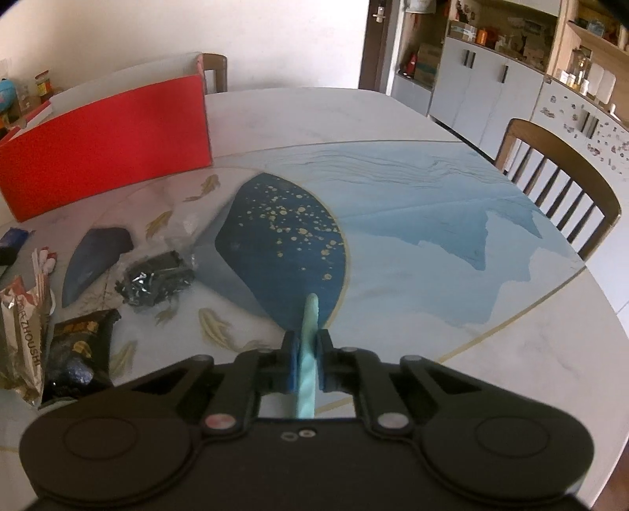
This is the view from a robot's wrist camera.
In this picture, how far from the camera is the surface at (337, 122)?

I'd estimate 40.2cm.

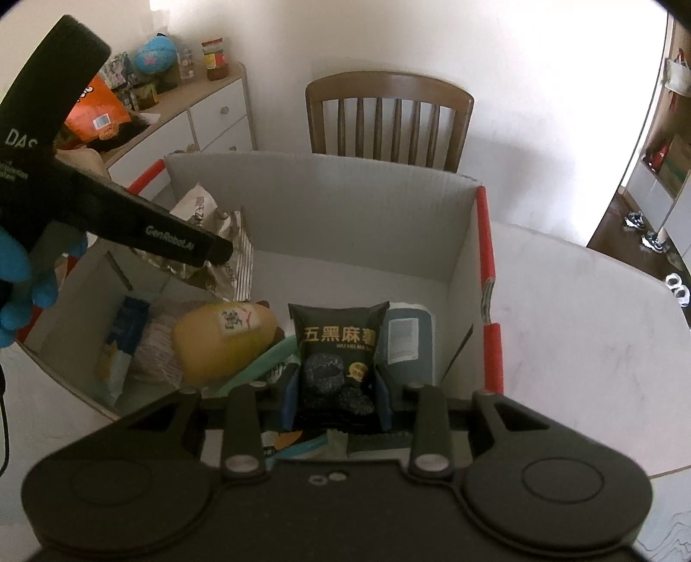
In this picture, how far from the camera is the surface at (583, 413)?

I'd estimate 19.9cm.

